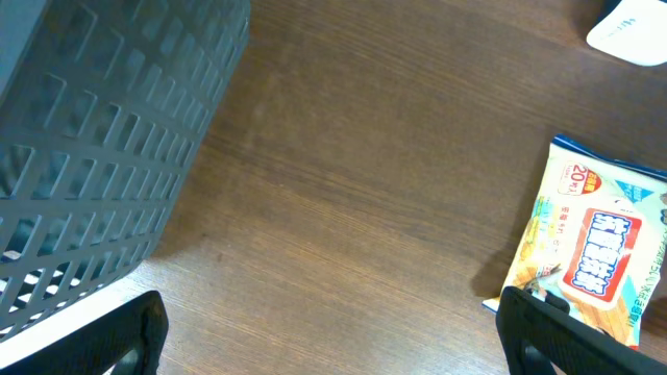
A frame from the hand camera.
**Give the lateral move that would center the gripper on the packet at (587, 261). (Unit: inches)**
10.7 inches to the right

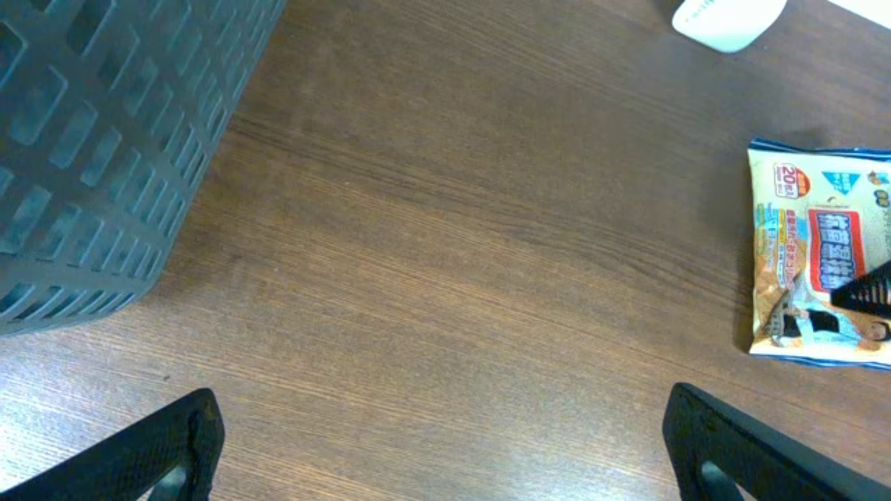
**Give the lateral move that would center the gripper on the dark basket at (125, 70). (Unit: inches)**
5.2 inches to the left

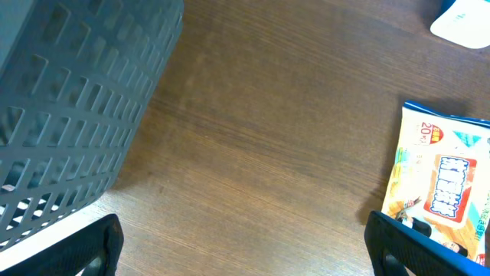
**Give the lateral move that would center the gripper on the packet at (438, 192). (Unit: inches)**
11.0 inches to the right

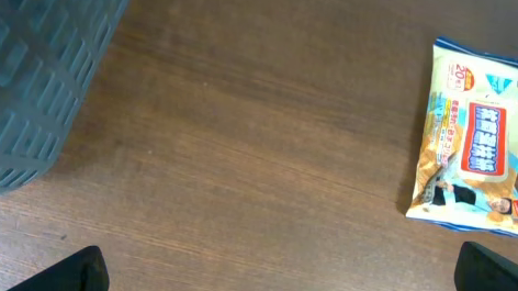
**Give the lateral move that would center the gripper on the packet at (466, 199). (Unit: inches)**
7.8 inches to the right

